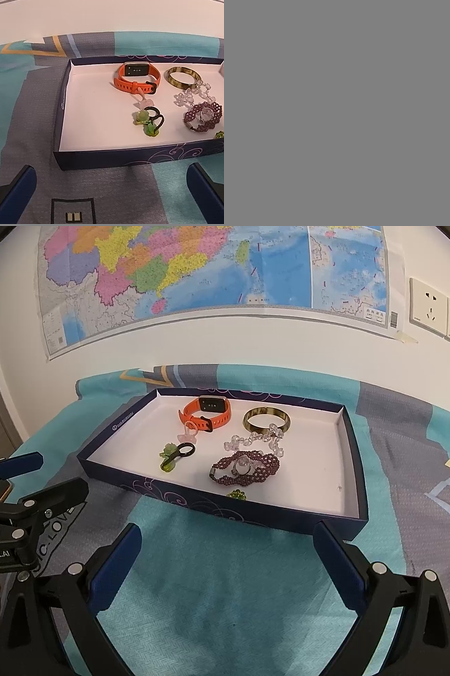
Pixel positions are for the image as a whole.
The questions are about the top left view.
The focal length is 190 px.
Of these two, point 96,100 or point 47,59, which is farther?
point 47,59

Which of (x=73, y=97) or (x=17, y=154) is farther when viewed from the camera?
(x=73, y=97)

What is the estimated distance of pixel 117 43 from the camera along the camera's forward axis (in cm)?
35.7

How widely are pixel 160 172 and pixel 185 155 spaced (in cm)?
3.2

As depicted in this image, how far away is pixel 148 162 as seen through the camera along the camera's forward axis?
0.18m

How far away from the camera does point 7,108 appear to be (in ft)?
0.82

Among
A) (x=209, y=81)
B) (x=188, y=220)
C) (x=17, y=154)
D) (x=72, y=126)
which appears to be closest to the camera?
(x=188, y=220)

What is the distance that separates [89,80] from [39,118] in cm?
10.4

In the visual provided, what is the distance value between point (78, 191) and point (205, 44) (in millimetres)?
398

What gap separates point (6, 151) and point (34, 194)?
0.07 metres

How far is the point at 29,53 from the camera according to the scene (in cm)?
34.7

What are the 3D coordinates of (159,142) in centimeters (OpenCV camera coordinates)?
(5.4, 3.4, 20.7)

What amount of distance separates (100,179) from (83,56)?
26.9 centimetres

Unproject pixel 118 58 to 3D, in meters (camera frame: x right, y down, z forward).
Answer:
(0.011, -0.089, 0.302)

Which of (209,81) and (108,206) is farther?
(209,81)

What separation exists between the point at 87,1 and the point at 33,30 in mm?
125

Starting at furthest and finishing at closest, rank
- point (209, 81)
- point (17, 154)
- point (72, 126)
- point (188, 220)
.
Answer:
point (209, 81) > point (72, 126) > point (17, 154) > point (188, 220)

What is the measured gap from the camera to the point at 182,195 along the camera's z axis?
6.28 inches

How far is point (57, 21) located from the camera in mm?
333

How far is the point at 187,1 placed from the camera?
12.77 inches

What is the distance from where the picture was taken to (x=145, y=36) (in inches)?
14.16

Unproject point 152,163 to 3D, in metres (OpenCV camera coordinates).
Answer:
(0.042, 0.053, 0.185)

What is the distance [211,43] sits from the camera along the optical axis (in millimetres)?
373
